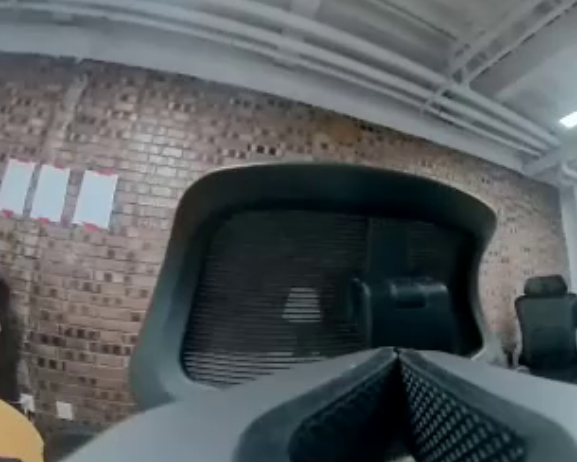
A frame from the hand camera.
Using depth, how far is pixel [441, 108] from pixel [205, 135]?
Approx. 5.8 ft.
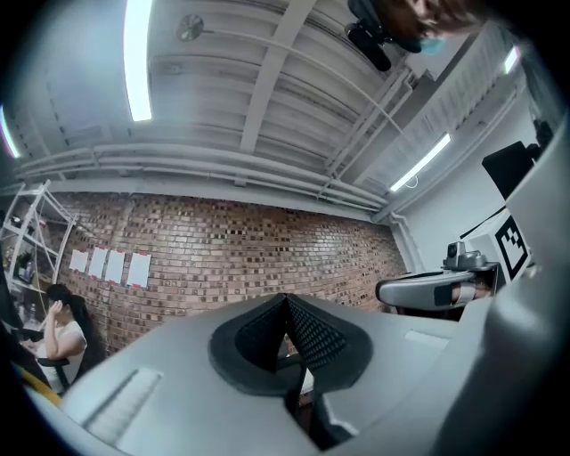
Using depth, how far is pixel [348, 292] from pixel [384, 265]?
Approx. 3.8 ft.
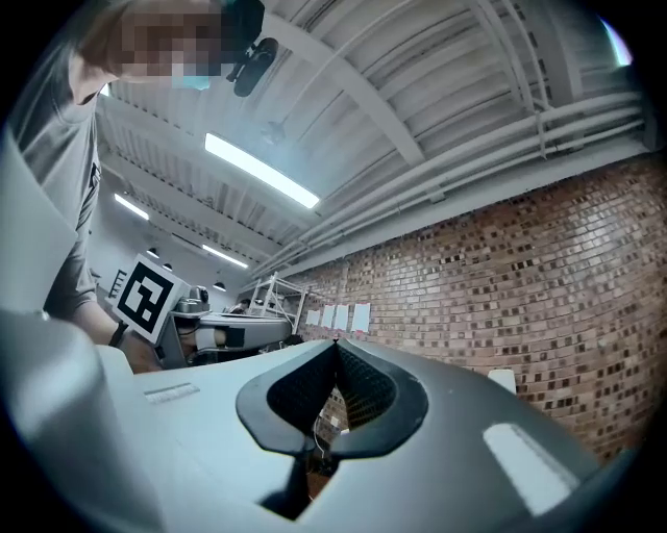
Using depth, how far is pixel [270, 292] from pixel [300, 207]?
Approx. 4.6 ft.
